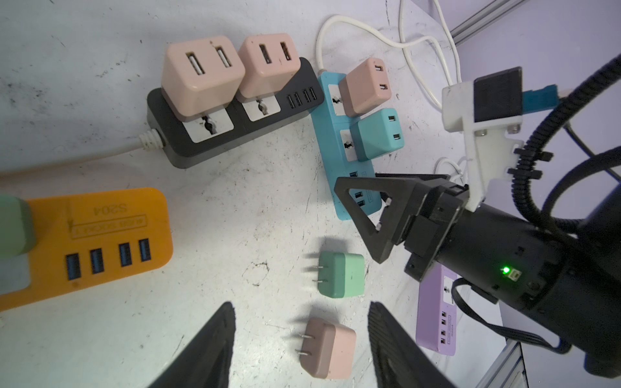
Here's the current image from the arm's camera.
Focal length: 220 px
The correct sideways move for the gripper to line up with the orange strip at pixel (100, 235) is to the left.
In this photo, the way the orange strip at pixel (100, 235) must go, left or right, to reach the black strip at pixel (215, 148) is right.
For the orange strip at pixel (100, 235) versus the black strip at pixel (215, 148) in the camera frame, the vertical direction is down.
